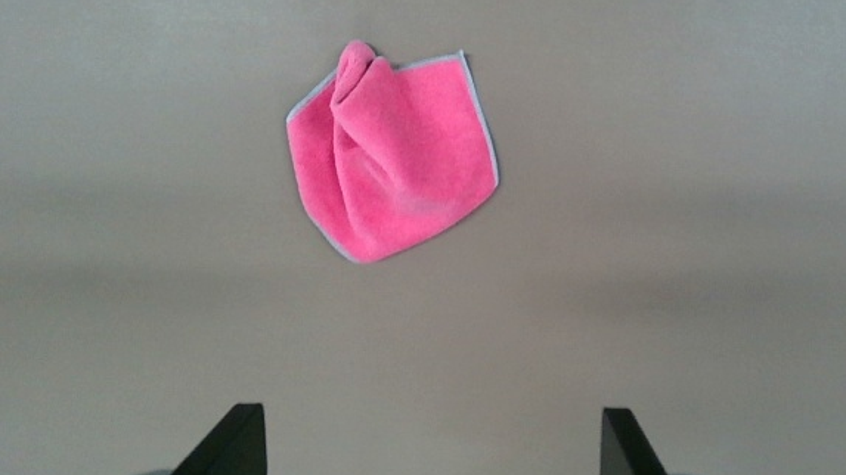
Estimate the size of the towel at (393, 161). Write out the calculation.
Actual span ~ 18.7 cm
Edge pixels: (356, 40), (418, 242)
Apparent span = sqrt((418 - 356)**2 + (242 - 40)**2) = 211 px
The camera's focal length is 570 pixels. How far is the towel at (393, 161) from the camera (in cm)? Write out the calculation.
Distance = focal length * actual span / apparent span = 570 * 18.7 / 211 = 50.5 cm
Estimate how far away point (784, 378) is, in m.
0.574
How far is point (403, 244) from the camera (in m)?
0.534
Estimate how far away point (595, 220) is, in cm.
53.6
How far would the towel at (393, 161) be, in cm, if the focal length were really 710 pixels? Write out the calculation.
Distance = focal length * actual span / apparent span = 710 * 18.7 / 211 = 62.9 cm
